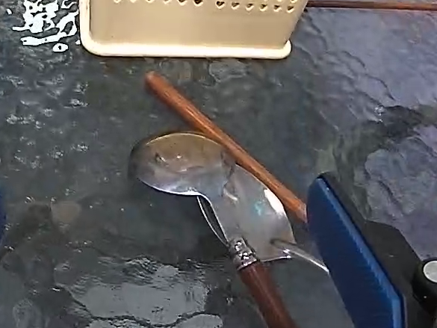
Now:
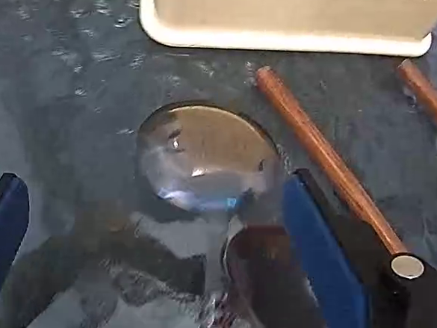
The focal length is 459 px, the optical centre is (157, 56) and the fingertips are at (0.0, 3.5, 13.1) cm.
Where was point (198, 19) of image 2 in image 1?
[121, 36]
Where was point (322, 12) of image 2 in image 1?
[206, 26]
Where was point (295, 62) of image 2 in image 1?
[191, 66]
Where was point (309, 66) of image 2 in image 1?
[201, 67]
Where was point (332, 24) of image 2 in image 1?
[215, 35]
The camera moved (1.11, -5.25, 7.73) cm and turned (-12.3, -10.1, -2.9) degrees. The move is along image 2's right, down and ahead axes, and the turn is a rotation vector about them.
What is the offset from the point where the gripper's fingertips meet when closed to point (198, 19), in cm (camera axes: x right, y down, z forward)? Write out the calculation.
Match in image 1: (121, 36)
Lens distortion: small
With the camera's turn undone = (121, 36) rotated by (12.3, 10.1, 2.9) degrees = (206, -65)
Shift in y = -65 - 19 = -84 px
Pixels from centre = -65 - 56 = -121 px
Depth = (focal length × move down - pixels from centre × move ahead) / shift = (459 × (-5.25) - (-121) × 7.73) / (-84) = (-2409.75 - (-935.33)) / (-84) = -1474.42 / (-84) = 17.6 cm
Right of the camera = (x - centre x) × depth / focal length = (198 - 157) × 17.6 / 459 = 1.6 cm
Down from the camera = (y - centre y) × depth / focal length = (19 - 56) × 17.6 / 459 = -1.4 cm
Offset = (right, down, depth) - fingertips = (1.6, -1.4, 17.6) - (0.0, 3.5, 13.1) = (1.6, -4.9, 4.5) cm
Between the fingers? no
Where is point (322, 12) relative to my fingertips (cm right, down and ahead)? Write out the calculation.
Match in image 1: (206, 26)
Lens distortion: small
With the camera's turn undone = (206, 26) rotated by (12.3, 10.1, 2.9) degrees = (298, -74)
Shift in y = -74 - 12 = -86 px
Pixels from centre = -74 - 56 = -130 px
Depth = (focal length × move down - pixels from centre × move ahead) / shift = (459 × (-5.25) - (-130) × 7.73) / (-86) = (-2409.75 - (-1004.9)) / (-86) = -1404.85 / (-86) = 16.3 cm
Right of the camera ≈ 6.2 cm
Down from the camera ≈ -1.7 cm
Offset = (right, down, depth) - fingertips = (6.2, -1.7, 16.3) - (0.0, 3.5, 13.1) = (6.2, -5.2, 3.2) cm
Between the fingers? no
